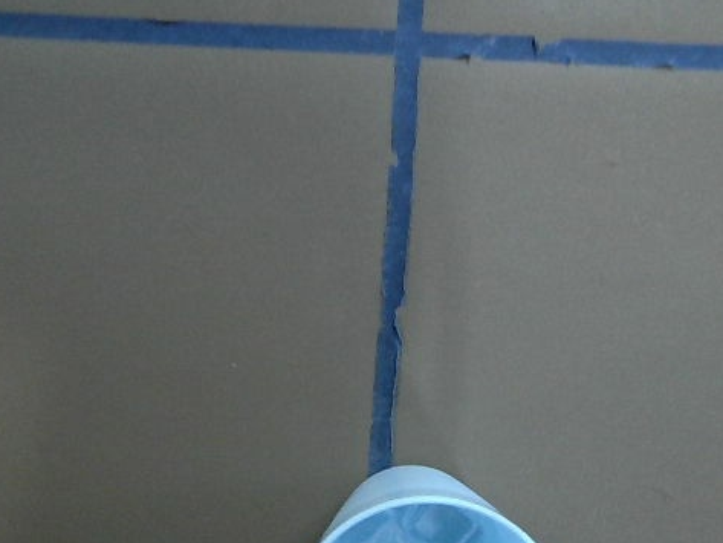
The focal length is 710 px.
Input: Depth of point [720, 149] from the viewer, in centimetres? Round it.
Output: 27 centimetres
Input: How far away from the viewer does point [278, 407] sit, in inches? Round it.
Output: 11 inches
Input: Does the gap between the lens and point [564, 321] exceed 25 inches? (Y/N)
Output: N
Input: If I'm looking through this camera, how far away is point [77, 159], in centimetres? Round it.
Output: 27 centimetres
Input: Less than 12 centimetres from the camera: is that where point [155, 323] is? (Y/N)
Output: N
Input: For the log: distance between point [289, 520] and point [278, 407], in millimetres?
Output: 43 millimetres
